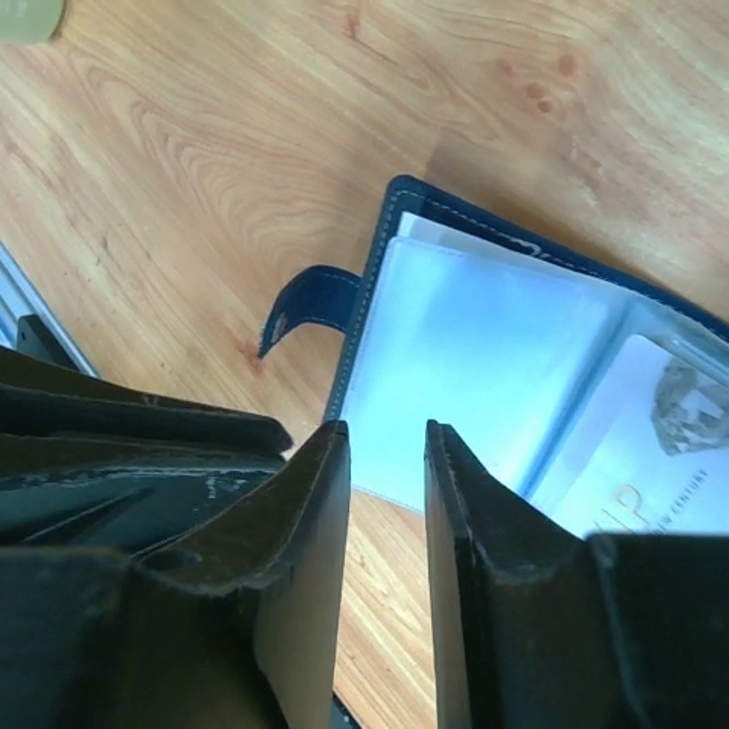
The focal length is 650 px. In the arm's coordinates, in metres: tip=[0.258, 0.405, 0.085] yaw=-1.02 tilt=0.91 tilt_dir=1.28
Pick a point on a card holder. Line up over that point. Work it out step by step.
Card holder: pixel (649, 424)
Going straight down, the gripper lands at: (479, 390)
Gap right in the picture ≈ 0.046 m
Gap up in the picture ≈ -0.001 m
Picture right, in the arm's axes = (cos(yaw), sin(yaw)) = (cos(-1.02), sin(-1.02)) = (0.523, -0.852)
Picture up, in the arm's axes = (-sin(yaw), cos(yaw)) = (0.852, 0.523)
Move = gap right × picture right + gap up × picture up = 0.046 × (0.523, -0.852) + (-0.001) × (0.852, 0.523) = (0.023, -0.040) m
Target = tip + move = (0.258, 0.405) + (0.023, -0.040) = (0.281, 0.365) m
Distance to move = √(0.023² + (-0.040)²) = 0.046 m
Lined up to begin with (within 0.02 m)? 0.046 ≥ 0.02, so no
